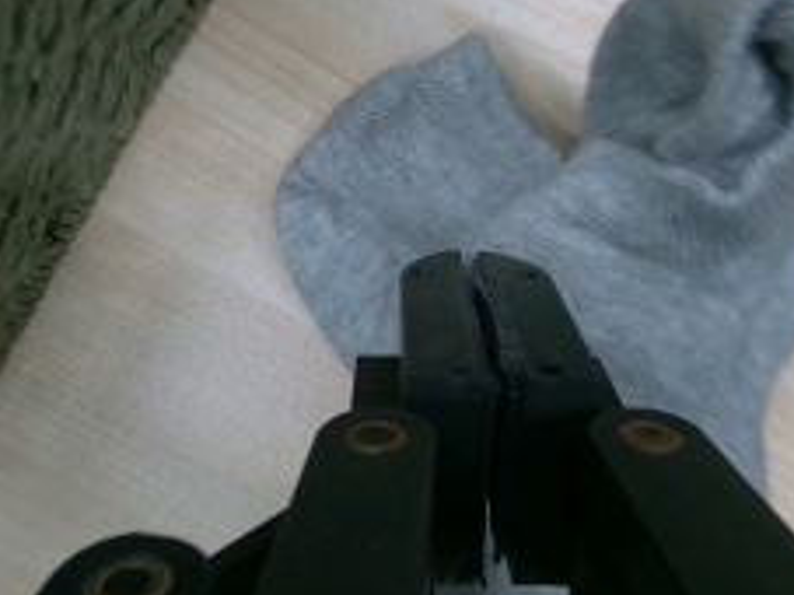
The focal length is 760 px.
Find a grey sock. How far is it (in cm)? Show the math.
Location: (424, 155)
Edge pixels: (307, 299), (500, 77)
Size in the image = sqrt((500 - 307)**2 + (299 - 77)**2) = 294 px
Actual size ~ 5.7 cm
Distance from the camera = focal length * actual size / size in the image = 760 * 5.7 / 294 = 14.7 cm
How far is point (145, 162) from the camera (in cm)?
15.8
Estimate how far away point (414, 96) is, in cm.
14.0
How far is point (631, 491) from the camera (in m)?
0.064
